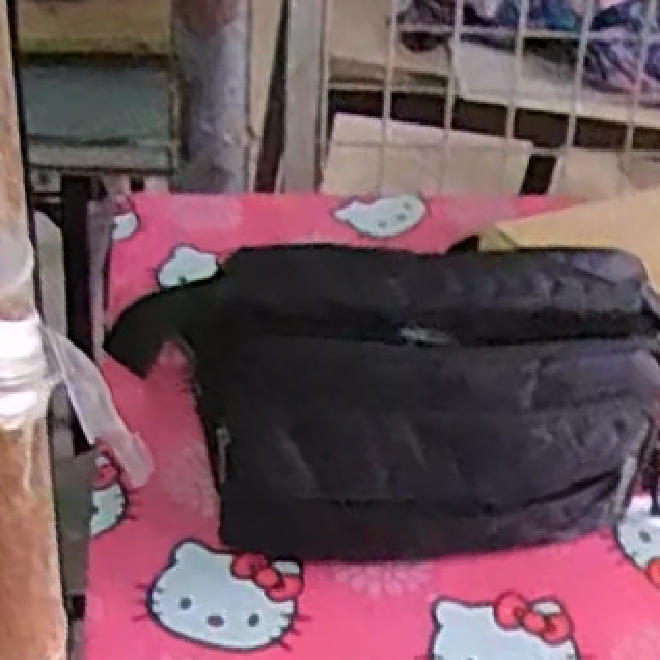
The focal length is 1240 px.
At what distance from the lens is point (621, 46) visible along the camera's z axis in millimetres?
1310

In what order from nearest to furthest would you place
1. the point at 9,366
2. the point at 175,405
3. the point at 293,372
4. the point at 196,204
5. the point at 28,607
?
the point at 9,366 < the point at 28,607 < the point at 293,372 < the point at 175,405 < the point at 196,204

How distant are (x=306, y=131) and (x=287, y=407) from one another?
0.491 meters

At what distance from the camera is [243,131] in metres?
1.057

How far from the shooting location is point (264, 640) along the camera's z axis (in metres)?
0.663

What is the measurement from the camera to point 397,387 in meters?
0.634

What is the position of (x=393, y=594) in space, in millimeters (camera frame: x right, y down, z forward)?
(35, 147, 692)

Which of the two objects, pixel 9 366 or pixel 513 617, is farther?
pixel 513 617

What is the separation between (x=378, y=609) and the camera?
684 millimetres

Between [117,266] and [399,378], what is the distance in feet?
1.555

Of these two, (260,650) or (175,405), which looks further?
(175,405)

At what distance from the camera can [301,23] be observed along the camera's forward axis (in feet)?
3.508

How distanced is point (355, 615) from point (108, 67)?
954 millimetres

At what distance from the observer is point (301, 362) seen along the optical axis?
63.8cm

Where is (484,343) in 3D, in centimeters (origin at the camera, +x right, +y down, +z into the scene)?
(8.0, 0.7, 63.9)

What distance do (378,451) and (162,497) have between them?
162mm

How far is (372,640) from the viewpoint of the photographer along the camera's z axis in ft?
2.181

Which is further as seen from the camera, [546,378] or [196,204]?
[196,204]

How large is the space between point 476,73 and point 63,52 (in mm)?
567

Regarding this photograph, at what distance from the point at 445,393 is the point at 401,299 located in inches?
2.09

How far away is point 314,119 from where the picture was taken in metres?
1.083

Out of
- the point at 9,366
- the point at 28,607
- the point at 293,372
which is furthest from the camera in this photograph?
the point at 293,372

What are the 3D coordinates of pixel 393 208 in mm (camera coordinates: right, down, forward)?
(53, -101, 1031)
